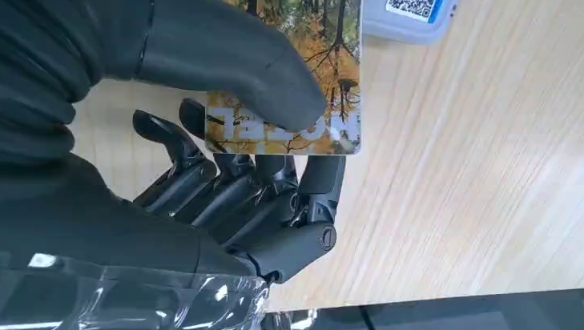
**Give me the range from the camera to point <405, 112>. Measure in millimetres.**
I'd estimate 195 mm.

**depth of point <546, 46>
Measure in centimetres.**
It's about 19.6 cm away.

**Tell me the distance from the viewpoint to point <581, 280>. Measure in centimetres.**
I'd say 34.1 cm.

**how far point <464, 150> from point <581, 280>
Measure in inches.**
The distance is about 10.2 in.

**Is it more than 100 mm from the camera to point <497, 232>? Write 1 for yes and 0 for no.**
1

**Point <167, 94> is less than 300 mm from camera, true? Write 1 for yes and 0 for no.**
1

